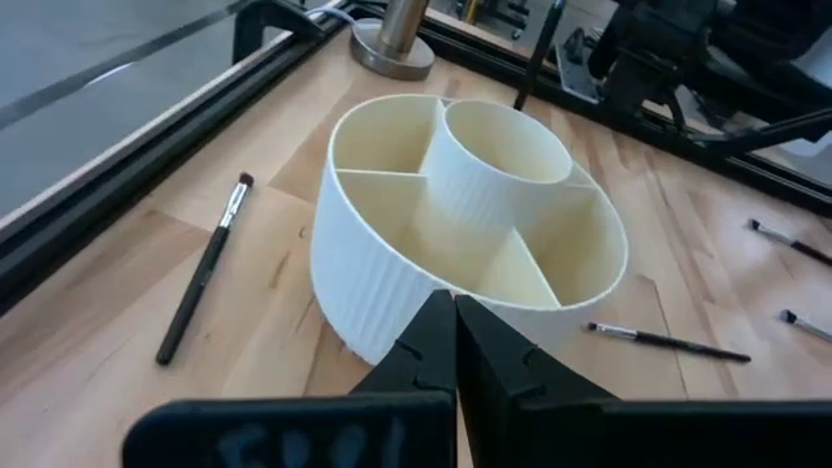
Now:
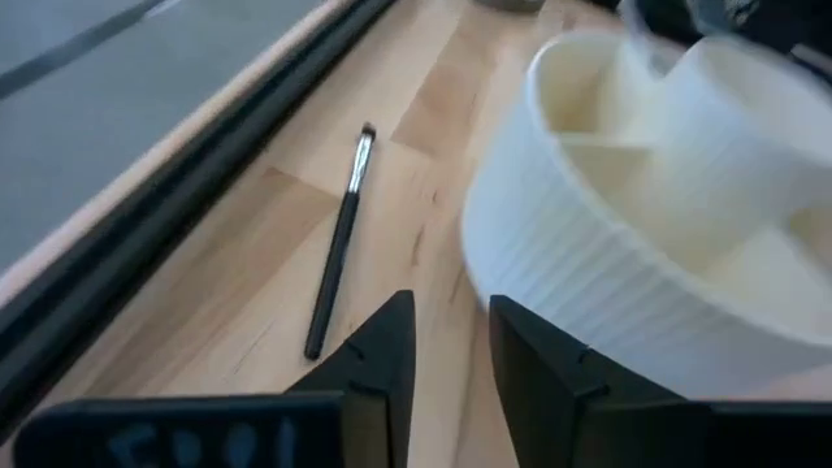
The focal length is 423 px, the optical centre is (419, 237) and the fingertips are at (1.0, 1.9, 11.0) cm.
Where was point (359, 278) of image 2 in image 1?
[219, 298]
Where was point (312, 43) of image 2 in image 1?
[195, 110]
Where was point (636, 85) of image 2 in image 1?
[436, 132]
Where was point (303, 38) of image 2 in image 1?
[189, 105]
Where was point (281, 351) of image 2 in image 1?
[138, 359]
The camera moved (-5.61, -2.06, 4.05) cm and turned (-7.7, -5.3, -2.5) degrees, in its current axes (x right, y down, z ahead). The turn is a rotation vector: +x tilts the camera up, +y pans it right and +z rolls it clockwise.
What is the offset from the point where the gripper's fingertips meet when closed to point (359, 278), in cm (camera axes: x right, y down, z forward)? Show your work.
In image 1: (219, 298)
Lens distortion: small
With the camera's turn undone = (219, 298) rotated by (7.7, 5.3, 2.5) degrees = (265, 232)
Shift in x = 265 - 359 = -94 px
Pixels from centre = 265 - 419 = -154 px
Depth = (focal length · move right - pixels from centre · move ahead) / shift = (423 · (-5.61) - (-154) · 4.05) / (-94) = (-2373.03 - (-623.7)) / (-94) = -1749.33 / (-94) = 18.6 cm
Right of the camera = (x - centre x) · depth / focal length = (359 - 419) · 18.6 / 423 = -2.6 cm
Down from the camera = (y - centre y) · depth / focal length = (278 - 237) · 18.6 / 423 = 1.8 cm
From the fingertips = (right, down, depth) - fingertips = (-2.6, 1.8, 18.6) - (1.0, 1.9, 11.0) = (-3.6, -0.1, 7.6) cm
Between the fingers? no
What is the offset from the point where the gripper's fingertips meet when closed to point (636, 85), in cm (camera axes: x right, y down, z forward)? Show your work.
In image 1: (436, 132)
Lens distortion: small
With the camera's turn undone = (436, 132) rotated by (7.7, 5.3, 2.5) degrees = (483, 70)
Shift in x = 483 - 636 = -153 px
Pixels from centre = 483 - 419 = 64 px
Depth = (focal length · move right - pixels from centre · move ahead) / shift = (423 · (-5.61) - 64 · 4.05) / (-153) = (-2373.03 - 259.2) / (-153) = -2632.23 / (-153) = 17.2 cm
Right of the camera = (x - centre x) · depth / focal length = (636 - 419) · 17.2 / 423 = 8.8 cm
Down from the camera = (y - centre y) · depth / focal length = (85 - 237) · 17.2 / 423 = -6.2 cm
From the fingertips = (right, down, depth) - fingertips = (8.8, -6.2, 17.2) - (1.0, 1.9, 11.0) = (7.8, -8.1, 6.2) cm
Between the fingers? no
